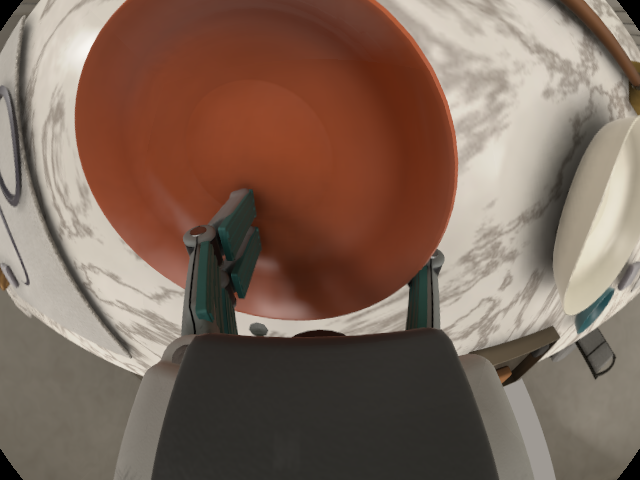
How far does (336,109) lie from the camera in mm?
89

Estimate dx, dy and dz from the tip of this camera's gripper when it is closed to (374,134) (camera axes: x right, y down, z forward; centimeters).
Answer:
(2.6, -4.0, -4.3)

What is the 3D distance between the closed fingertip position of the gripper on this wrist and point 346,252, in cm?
2.3

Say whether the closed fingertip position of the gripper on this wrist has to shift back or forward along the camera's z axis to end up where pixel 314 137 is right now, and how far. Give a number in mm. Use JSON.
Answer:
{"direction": "back", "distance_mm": 29}

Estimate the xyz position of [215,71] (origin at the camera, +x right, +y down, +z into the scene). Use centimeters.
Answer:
(-4.9, -7.8, 7.9)

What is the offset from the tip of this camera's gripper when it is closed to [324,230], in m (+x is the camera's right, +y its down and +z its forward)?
(0.006, -0.001, 0.007)

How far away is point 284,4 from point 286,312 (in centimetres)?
15.7

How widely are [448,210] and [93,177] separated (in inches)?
6.74

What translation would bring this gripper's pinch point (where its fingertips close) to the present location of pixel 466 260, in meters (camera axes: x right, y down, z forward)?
(0.134, 0.023, 0.044)

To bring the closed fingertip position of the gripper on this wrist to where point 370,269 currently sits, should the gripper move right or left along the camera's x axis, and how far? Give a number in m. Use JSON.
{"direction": "right", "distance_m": 0.029}

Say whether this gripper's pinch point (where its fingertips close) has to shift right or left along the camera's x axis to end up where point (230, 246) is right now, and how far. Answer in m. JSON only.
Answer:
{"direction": "left", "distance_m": 0.037}

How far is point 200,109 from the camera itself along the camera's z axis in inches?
3.82

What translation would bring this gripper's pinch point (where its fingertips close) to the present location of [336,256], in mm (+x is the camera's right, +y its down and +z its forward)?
(13, 15, 8)

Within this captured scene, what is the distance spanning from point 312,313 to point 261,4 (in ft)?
0.505

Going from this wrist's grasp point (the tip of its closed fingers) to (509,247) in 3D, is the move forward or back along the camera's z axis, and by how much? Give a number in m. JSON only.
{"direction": "forward", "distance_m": 0.037}

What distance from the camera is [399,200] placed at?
0.320 feet

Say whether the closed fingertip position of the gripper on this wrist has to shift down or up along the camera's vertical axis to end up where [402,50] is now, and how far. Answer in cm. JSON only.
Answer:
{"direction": "up", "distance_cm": 3.9}

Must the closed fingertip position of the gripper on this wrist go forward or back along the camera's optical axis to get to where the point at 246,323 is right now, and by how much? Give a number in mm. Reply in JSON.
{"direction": "forward", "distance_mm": 91}

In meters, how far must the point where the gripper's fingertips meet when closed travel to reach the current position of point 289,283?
0.044

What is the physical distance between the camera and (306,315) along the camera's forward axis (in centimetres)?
13.9
